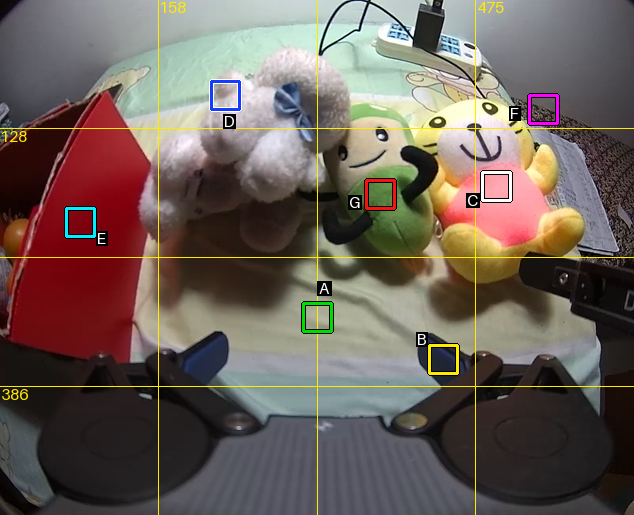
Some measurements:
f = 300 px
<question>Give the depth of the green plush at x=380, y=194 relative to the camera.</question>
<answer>20 cm.</answer>
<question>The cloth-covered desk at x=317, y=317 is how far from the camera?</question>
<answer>22 cm.</answer>
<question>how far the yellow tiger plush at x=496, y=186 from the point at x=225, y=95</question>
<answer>20 cm.</answer>
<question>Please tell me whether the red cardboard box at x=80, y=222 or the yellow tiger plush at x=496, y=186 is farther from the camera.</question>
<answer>The yellow tiger plush.</answer>
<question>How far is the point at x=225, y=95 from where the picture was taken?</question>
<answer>16 cm.</answer>
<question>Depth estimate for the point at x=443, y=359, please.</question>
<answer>11 cm.</answer>
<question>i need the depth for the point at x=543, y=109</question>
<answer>53 cm.</answer>
